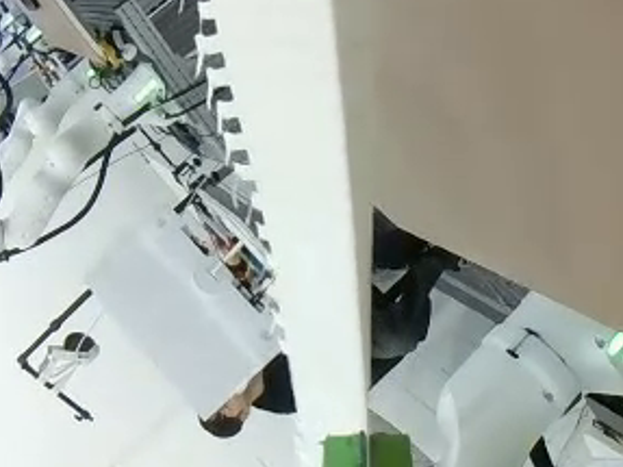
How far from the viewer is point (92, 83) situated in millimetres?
2256

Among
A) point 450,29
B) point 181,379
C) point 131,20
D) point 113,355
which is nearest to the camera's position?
point 450,29

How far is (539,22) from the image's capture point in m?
0.360

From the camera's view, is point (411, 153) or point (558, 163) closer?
point (558, 163)

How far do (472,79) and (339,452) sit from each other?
0.360m

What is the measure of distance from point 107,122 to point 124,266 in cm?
43.6

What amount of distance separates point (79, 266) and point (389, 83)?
7.051 ft

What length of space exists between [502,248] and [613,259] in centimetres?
15.3

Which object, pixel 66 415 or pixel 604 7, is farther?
pixel 66 415

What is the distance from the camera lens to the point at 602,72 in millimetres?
345

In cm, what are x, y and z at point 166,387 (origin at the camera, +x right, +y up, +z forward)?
(-52.0, -53.1, 272.0)

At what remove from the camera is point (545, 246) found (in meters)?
0.543

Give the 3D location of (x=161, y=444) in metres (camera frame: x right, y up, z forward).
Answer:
(-0.554, -0.744, 2.751)

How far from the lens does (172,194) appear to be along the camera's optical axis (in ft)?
8.021

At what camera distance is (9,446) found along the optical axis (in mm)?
2668

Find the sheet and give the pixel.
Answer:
(311, 174)

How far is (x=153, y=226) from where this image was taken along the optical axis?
7.835 ft

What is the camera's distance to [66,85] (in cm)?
230.4
